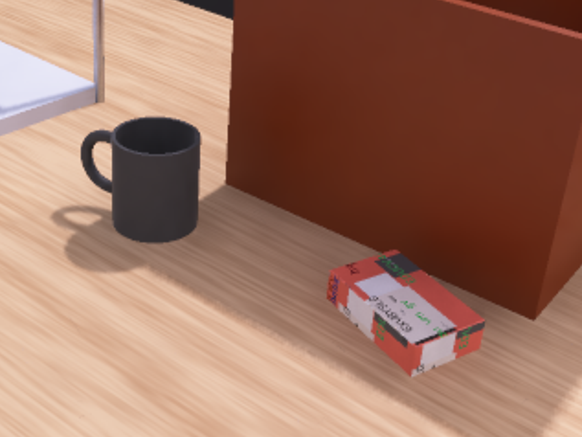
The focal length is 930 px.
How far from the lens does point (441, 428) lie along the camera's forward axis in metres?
0.60

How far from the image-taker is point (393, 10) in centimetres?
66.8

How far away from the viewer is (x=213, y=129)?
93.6cm

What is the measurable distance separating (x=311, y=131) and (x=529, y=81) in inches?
7.81

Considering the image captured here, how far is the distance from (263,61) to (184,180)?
12.0cm

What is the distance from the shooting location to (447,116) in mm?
676

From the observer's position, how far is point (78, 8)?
121.4cm

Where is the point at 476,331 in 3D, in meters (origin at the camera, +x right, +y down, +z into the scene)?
(0.129, 0.078, 0.653)

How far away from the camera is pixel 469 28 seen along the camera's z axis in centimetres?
63.8

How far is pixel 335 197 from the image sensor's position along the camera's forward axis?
0.77 metres

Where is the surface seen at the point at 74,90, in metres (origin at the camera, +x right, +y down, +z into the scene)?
(-0.221, -0.130, 0.949)

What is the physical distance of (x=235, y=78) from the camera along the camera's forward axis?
0.79 m

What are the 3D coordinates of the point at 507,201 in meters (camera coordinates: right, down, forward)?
(0.157, -0.013, 0.673)

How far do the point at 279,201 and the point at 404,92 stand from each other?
0.17 meters

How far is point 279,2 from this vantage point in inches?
28.63
